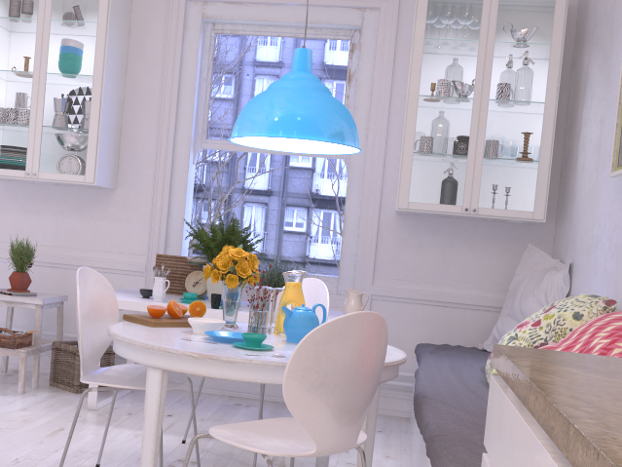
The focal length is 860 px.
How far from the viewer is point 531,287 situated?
16.1ft

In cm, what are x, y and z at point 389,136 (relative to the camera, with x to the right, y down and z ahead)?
(48, -59, 538)

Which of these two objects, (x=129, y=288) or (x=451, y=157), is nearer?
(x=451, y=157)

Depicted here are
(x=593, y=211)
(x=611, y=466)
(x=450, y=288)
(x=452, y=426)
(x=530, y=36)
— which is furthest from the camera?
(x=450, y=288)

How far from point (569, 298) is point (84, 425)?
2.37 meters

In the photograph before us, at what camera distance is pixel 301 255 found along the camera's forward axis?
346 inches

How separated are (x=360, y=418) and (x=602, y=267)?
6.45 ft

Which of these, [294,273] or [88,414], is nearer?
[294,273]

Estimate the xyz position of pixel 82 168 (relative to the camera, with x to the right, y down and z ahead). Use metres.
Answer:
(-1.38, -0.40, 5.16)

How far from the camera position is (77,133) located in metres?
5.17

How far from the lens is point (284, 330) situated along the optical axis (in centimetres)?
328

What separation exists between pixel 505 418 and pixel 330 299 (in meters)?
3.86

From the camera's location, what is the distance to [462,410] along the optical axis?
2998 millimetres

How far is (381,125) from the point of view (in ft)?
17.7

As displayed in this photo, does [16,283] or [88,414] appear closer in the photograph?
[88,414]

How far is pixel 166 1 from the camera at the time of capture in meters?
5.53

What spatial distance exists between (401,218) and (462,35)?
1.13 meters

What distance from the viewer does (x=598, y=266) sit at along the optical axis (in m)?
4.08

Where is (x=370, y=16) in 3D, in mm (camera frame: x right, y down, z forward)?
(362, -1338, 5439)

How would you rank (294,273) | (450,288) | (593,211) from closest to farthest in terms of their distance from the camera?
(294,273)
(593,211)
(450,288)

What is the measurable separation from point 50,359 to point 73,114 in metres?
1.62

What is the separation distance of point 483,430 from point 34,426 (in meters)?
2.35

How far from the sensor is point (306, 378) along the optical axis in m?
2.30
